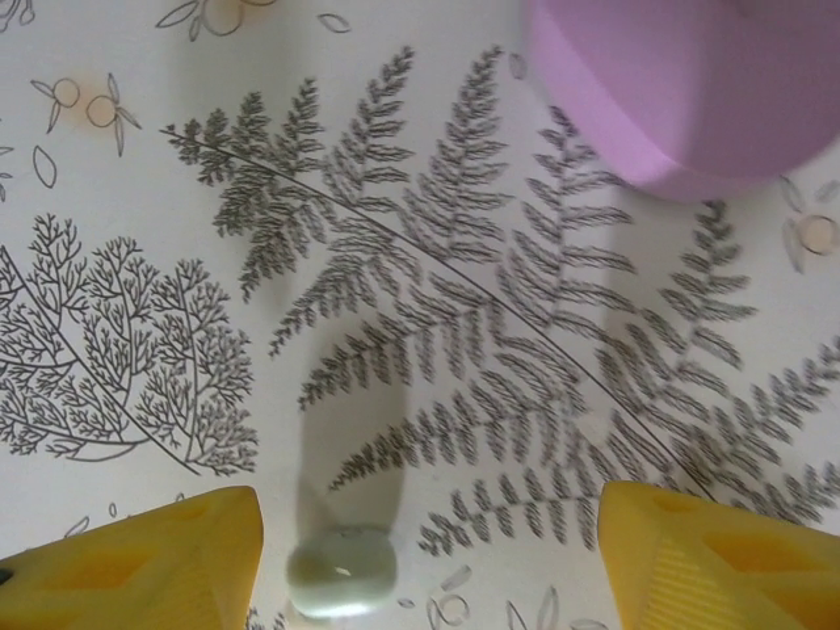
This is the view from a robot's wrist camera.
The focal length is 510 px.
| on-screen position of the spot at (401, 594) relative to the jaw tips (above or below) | below |
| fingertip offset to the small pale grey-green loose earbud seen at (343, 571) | left 17 mm, down 14 mm, back 2 mm |
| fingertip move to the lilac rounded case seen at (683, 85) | right 38 mm, up 71 mm, forward 13 mm |
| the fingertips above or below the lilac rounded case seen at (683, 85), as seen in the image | below |
